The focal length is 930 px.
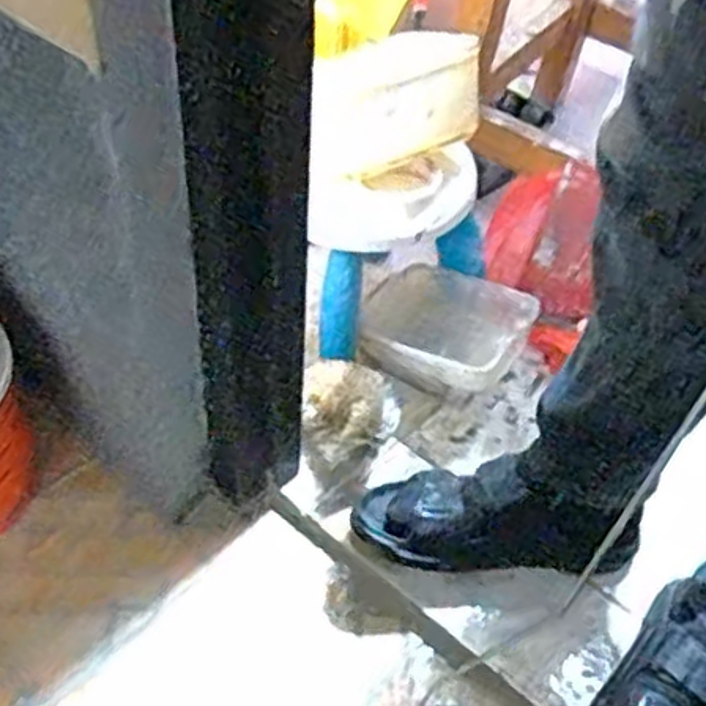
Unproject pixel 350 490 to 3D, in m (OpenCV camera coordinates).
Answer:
(-0.003, 0.148, 0.984)

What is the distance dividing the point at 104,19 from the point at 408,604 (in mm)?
597

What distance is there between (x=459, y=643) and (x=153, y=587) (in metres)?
0.31

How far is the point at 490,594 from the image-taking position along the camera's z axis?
0.91 metres

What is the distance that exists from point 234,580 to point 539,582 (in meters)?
0.31

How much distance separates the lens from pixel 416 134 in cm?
94.1

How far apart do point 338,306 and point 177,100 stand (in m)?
0.40

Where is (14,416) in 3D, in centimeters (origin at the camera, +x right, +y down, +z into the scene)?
(-33.8, 6.5, 92.5)

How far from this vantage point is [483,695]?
0.86 metres

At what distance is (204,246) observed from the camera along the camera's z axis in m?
0.71

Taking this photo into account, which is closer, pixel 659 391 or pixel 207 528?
pixel 659 391

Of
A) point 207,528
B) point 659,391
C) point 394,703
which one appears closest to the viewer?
point 659,391

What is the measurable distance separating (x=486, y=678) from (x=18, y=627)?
0.46m

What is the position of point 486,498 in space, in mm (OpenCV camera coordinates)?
(125, 138, 868)

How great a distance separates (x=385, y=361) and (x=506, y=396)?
0.15 meters

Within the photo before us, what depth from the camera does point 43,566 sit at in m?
0.93

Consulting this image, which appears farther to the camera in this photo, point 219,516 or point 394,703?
point 219,516

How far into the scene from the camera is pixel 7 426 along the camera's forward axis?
3.015ft

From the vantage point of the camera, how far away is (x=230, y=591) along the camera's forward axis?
922 millimetres

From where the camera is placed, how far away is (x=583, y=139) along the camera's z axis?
1701mm

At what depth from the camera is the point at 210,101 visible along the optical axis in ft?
2.13

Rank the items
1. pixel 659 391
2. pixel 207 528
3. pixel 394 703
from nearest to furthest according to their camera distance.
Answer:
1. pixel 659 391
2. pixel 394 703
3. pixel 207 528

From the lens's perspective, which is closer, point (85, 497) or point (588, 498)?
point (588, 498)
